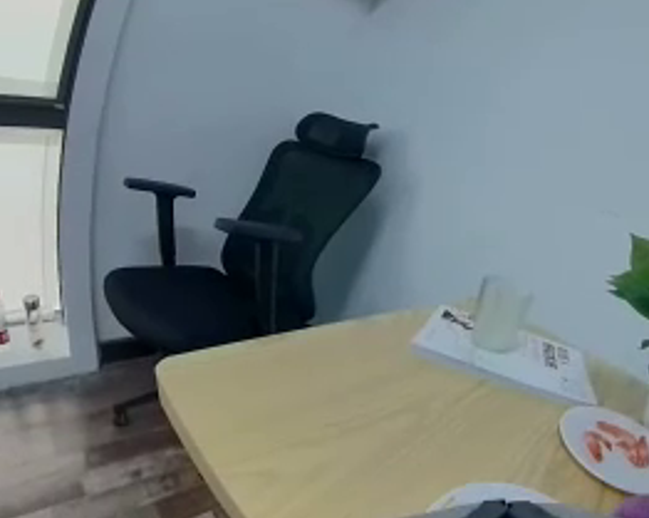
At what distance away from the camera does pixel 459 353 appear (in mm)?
467

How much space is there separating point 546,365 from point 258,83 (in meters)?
1.51

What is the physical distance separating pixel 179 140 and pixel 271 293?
77.4 cm

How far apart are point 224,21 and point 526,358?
5.087 feet

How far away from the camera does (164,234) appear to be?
1.43m

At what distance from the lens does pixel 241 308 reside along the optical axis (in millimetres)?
1270

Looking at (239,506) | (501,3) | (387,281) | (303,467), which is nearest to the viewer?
(239,506)

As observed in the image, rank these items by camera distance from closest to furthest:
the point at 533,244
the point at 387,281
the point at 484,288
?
the point at 484,288 < the point at 533,244 < the point at 387,281

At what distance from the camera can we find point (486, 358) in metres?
0.46

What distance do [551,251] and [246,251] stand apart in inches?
42.73

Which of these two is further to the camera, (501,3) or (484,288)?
(501,3)

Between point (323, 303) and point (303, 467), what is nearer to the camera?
point (303, 467)

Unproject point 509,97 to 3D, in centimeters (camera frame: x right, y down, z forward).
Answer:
(52.6, -53.0, 105.8)

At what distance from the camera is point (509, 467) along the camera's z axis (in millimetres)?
280

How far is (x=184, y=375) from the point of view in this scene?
383 millimetres

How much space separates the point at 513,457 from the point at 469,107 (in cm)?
117.6

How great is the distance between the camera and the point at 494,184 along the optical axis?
109.2 centimetres

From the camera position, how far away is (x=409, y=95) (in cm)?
141.8

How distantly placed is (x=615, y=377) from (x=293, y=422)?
510 millimetres

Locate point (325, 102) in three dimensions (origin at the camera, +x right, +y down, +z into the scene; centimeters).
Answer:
(-2.6, -68.8, 173.1)

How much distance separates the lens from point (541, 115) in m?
0.96

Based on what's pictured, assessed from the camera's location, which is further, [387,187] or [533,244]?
[387,187]

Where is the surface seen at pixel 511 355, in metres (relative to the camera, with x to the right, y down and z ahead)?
(0.257, 0.137, 0.477)
